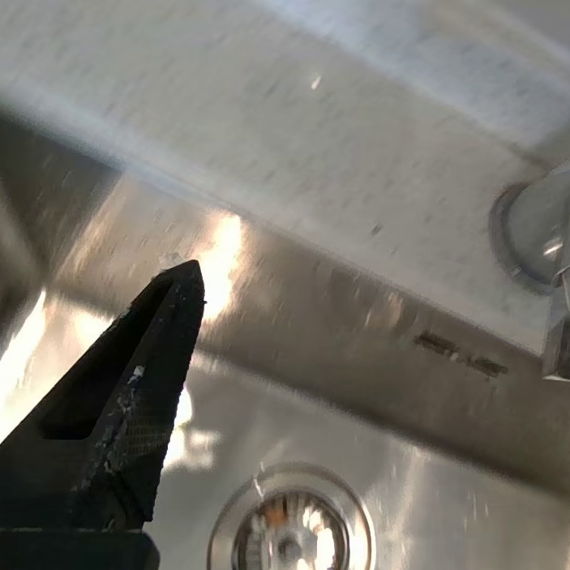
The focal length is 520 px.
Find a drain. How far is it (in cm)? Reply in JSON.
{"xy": [290, 532], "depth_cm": 35.0}
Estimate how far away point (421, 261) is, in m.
0.188
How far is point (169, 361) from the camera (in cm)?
9.7
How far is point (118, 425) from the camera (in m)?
0.077
